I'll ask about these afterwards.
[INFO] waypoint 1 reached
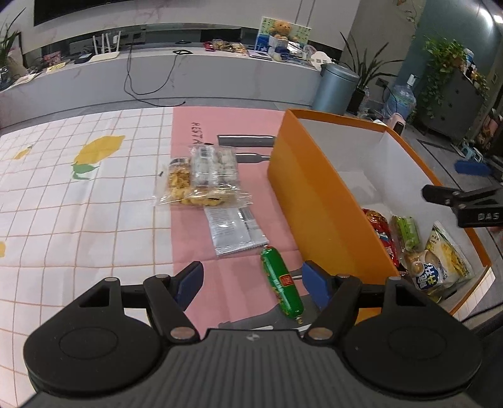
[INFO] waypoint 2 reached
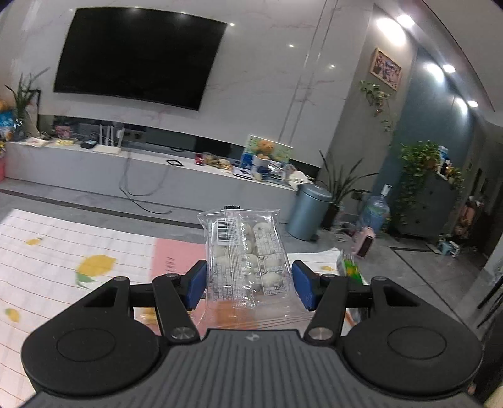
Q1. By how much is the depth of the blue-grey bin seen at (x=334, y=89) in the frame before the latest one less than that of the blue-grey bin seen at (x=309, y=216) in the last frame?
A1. 14.1 inches

